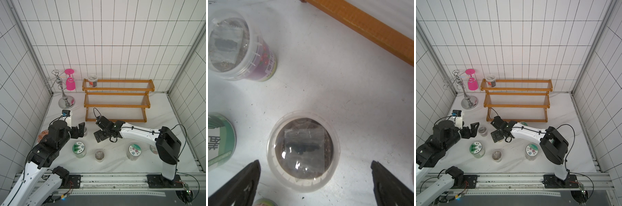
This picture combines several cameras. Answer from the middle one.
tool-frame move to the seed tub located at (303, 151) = 1.1 cm left, 0.2 cm up, 1.5 cm forward
